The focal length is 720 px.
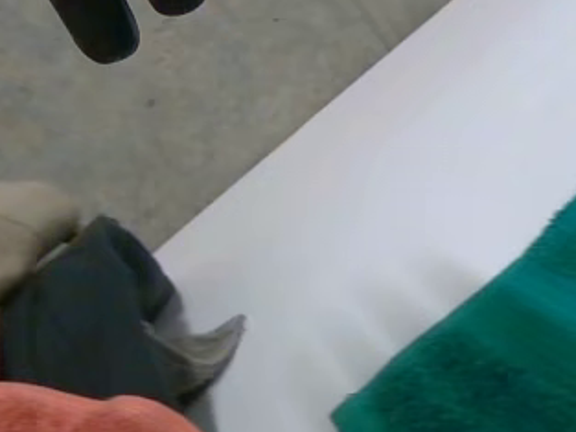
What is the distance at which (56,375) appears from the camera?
29.3 cm

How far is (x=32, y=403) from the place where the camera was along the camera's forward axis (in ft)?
0.89

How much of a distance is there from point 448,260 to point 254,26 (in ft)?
1.23

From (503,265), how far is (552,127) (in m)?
0.10

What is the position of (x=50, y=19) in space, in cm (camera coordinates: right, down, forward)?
(-18.5, -15.6, 60.4)

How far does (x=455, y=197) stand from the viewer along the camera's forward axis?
37.6 centimetres

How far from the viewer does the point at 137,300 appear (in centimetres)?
32.4

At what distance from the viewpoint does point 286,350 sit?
1.216ft

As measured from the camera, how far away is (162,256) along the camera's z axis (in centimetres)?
64.1

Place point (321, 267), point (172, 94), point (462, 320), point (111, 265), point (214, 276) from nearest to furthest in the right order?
point (462, 320), point (111, 265), point (321, 267), point (214, 276), point (172, 94)

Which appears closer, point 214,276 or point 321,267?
point 321,267

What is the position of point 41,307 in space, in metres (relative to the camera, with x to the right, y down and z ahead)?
(-0.103, 0.039, 0.323)

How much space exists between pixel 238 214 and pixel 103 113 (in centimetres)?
14.5

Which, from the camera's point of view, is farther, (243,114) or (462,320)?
(243,114)

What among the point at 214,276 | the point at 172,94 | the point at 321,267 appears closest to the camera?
the point at 321,267

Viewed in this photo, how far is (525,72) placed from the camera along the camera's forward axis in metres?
0.44

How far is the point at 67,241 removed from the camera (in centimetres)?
38.1

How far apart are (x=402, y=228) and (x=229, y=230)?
0.712ft

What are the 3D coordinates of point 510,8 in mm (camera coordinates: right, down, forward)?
(174, -163, 547)

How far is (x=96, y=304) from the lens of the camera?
0.32 m

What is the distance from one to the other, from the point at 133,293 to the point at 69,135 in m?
0.34

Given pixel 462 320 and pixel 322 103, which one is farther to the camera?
pixel 322 103
